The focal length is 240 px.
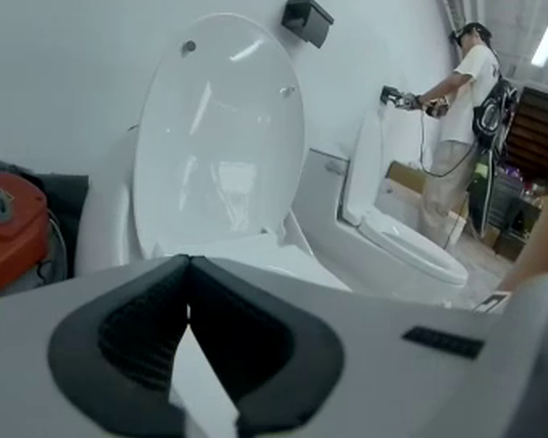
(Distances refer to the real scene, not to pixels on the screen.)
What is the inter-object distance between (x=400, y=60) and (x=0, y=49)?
2.221 meters

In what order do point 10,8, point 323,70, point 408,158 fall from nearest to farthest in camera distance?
1. point 10,8
2. point 323,70
3. point 408,158

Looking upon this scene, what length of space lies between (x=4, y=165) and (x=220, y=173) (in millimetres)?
517

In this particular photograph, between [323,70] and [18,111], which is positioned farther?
[323,70]

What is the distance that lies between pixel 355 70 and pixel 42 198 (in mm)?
1433

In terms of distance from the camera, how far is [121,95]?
472mm

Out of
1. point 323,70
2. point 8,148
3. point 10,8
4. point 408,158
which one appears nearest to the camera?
point 10,8

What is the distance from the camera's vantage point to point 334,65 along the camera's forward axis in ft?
3.361

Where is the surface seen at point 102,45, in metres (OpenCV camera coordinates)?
(-0.381, -0.394, 0.368)

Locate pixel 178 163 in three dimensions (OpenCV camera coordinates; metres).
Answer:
(-0.131, -0.074, 0.317)

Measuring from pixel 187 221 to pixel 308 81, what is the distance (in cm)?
86.2

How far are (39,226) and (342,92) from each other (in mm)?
1326

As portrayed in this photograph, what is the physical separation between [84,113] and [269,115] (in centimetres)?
45.2

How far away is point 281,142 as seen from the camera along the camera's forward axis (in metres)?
0.491

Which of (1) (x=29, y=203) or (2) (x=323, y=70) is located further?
(2) (x=323, y=70)

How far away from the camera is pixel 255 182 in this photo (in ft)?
1.559

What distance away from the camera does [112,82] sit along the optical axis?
435 millimetres

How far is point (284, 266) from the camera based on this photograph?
18.76 inches

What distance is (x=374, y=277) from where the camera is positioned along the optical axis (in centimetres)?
91.4

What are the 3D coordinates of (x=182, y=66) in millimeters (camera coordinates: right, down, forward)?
(-112, -201, 265)

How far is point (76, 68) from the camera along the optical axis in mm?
355

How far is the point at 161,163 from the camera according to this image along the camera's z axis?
0.955 feet

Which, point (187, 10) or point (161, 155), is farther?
point (187, 10)
